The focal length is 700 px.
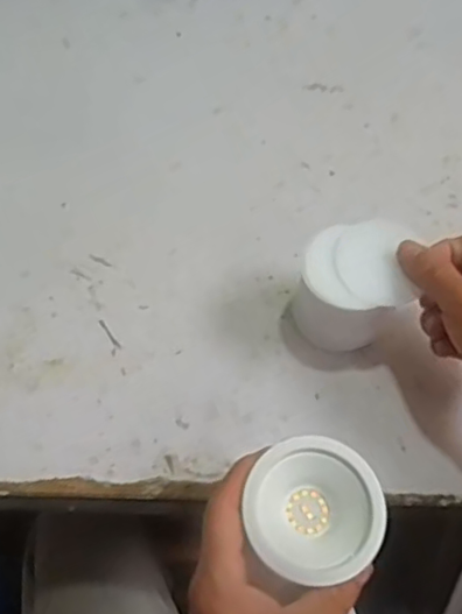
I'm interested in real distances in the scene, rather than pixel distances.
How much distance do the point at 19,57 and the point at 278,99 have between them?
8.81 inches

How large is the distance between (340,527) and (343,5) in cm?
48.1

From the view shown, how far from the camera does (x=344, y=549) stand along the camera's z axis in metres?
0.352

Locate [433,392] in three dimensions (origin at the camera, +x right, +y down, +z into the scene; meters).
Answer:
(0.132, 0.056, 0.460)

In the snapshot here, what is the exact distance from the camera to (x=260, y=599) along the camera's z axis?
338 millimetres

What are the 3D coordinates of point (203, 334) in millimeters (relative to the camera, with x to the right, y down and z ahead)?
(-19, 19, 475)

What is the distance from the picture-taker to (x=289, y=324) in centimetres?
48.1

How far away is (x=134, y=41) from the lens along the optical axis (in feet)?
1.971

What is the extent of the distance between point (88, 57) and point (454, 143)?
0.315m

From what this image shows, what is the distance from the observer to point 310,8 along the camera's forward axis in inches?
25.00

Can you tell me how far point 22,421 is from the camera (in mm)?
441

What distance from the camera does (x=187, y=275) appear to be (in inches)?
19.59

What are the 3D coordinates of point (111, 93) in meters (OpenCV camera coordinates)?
(-0.099, -0.176, 0.570)

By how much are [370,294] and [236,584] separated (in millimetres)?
181

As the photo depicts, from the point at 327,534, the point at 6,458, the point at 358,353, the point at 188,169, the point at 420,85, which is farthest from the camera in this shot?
the point at 420,85

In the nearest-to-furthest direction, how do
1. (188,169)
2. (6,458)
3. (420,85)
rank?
(6,458), (188,169), (420,85)

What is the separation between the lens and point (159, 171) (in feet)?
1.762

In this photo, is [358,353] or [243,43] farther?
[243,43]

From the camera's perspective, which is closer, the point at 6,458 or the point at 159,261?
the point at 6,458

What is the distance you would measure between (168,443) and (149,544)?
18.0 centimetres

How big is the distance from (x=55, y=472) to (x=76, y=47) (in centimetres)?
36.8

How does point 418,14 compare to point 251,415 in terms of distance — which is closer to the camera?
point 251,415

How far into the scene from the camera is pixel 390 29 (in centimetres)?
62.7
